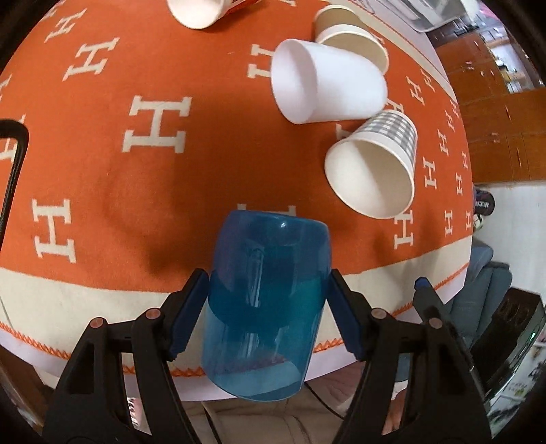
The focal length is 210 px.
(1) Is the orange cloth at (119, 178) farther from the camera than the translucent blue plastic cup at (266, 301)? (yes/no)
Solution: Yes.
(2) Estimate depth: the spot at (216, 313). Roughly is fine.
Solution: Its depth is about 10 cm.
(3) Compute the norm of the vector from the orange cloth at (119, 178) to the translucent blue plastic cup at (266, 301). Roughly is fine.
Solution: Straight line: 12 cm.
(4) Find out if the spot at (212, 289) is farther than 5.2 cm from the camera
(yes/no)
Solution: Yes.
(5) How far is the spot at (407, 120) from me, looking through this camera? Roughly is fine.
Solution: It's 15 cm away.
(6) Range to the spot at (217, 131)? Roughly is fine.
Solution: Looks like 14 cm.
